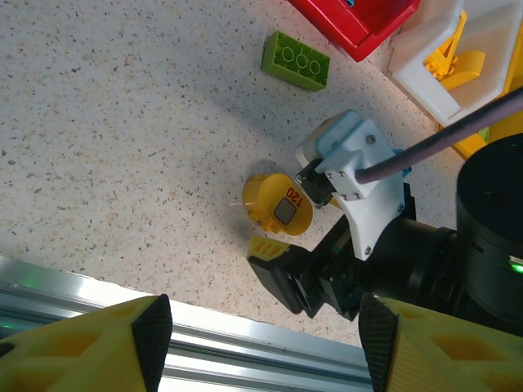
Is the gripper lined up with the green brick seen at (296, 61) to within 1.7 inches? Nope
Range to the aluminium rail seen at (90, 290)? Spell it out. Nine inches
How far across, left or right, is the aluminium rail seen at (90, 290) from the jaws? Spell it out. Left five inches
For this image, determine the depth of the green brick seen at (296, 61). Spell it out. Twelve inches
